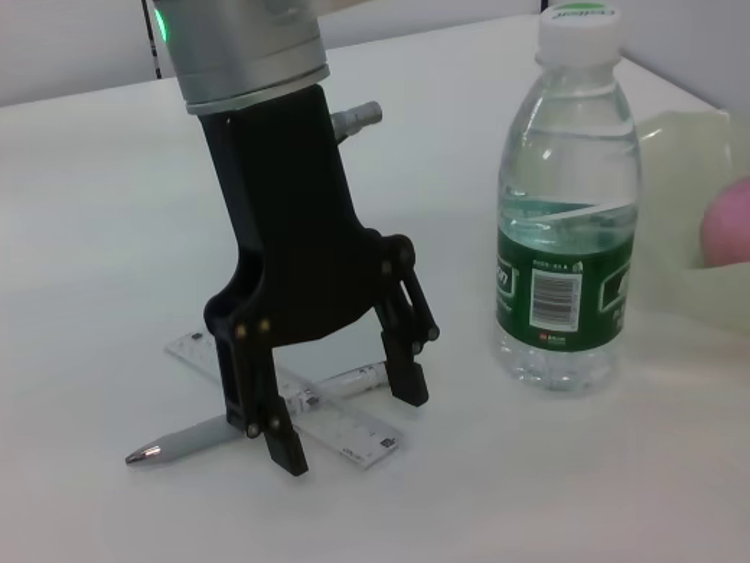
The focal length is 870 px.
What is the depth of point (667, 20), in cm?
73.1
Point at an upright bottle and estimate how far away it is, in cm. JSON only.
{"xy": [558, 204], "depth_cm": 36.9}
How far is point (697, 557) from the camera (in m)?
0.335
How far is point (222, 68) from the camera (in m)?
0.293
